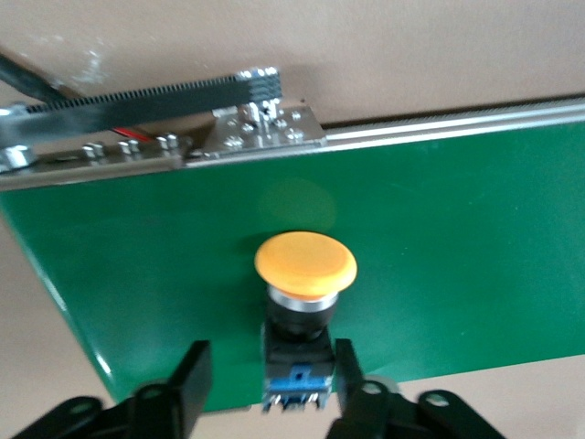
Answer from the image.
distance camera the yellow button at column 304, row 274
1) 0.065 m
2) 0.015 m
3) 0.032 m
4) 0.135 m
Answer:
4)
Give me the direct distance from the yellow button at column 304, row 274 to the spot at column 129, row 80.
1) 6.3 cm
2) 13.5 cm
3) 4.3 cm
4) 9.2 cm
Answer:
2)
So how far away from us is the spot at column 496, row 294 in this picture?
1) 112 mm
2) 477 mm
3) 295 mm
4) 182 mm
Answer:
4)
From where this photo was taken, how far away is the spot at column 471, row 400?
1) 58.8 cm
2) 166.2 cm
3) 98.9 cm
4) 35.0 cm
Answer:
4)
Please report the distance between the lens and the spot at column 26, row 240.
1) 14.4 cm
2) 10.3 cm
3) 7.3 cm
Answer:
1)
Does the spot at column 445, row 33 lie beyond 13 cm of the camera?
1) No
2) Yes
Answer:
2)
